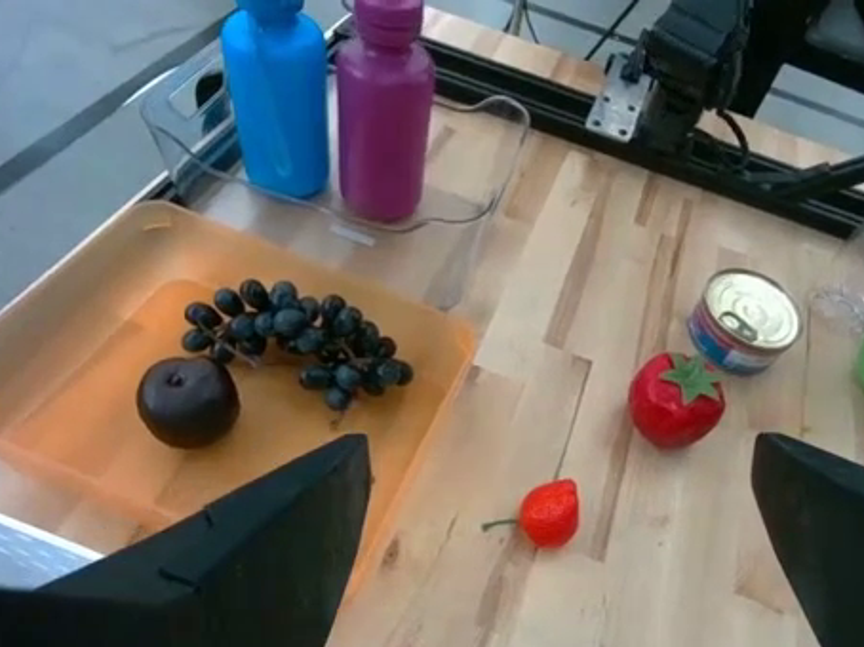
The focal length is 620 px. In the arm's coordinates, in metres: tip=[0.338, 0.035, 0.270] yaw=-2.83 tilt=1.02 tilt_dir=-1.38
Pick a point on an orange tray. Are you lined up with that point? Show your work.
Orange tray: at (33, 389)
Where the gripper would land if lowered vertically: below the picture
Offset right in the picture ≈ -0.266 m
Offset up in the picture ≈ 0.165 m
Picture right, in the arm's axes = (cos(yaw), sin(yaw)) = (cos(-2.83), sin(-2.83)) = (-0.952, -0.307)
Picture up, in the arm's axes = (-sin(yaw), cos(yaw)) = (0.307, -0.952)
Move = offset right * picture right + offset up * picture up = -0.266 * (-0.952, -0.307) + 0.165 * (0.307, -0.952) = (0.304, -0.075) m
Target = tip + move = (0.338, 0.035) + (0.304, -0.075) = (0.642, -0.040) m
Distance to move = sqrt(0.304^2 + (-0.075)^2) = 0.313 m
Lined up (within 0.02 m)? 0.313 >= 0.02, so no
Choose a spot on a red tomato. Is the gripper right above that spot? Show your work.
Red tomato: at (676, 398)
Where the gripper would land if lowered vertically: below the picture
Offset right in the picture ≈ 0.146 m
Offset up in the picture ≈ 0.177 m
Picture right, in the arm's axes = (cos(yaw), sin(yaw)) = (cos(-2.83), sin(-2.83)) = (-0.952, -0.307)
Picture up, in the arm's axes = (-sin(yaw), cos(yaw)) = (0.307, -0.952)
Move = offset right * picture right + offset up * picture up = 0.146 * (-0.952, -0.307) + 0.177 * (0.307, -0.952) = (-0.085, -0.213) m
Target = tip + move = (0.338, 0.035) + (-0.085, -0.213) = (0.253, -0.178) m
Distance to move = sqrt((-0.085)^2 + (-0.213)^2) = 0.229 m
Lined up (within 0.02 m)? 0.229 >= 0.02, so no
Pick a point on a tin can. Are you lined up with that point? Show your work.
Tin can: at (743, 324)
Where the gripper would land if lowered vertically: below the picture
Offset right in the picture ≈ 0.224 m
Offset up in the picture ≈ 0.265 m
Picture right, in the arm's axes = (cos(yaw), sin(yaw)) = (cos(-2.83), sin(-2.83)) = (-0.952, -0.307)
Picture up, in the arm's axes = (-sin(yaw), cos(yaw)) = (0.307, -0.952)
Move = offset right * picture right + offset up * picture up = 0.224 * (-0.952, -0.307) + 0.265 * (0.307, -0.952) = (-0.132, -0.321) m
Target = tip + move = (0.338, 0.035) + (-0.132, -0.321) = (0.206, -0.286) m
Distance to move = sqrt((-0.132)^2 + (-0.321)^2) = 0.347 m
Lined up (within 0.02 m)? 0.347 >= 0.02, so no
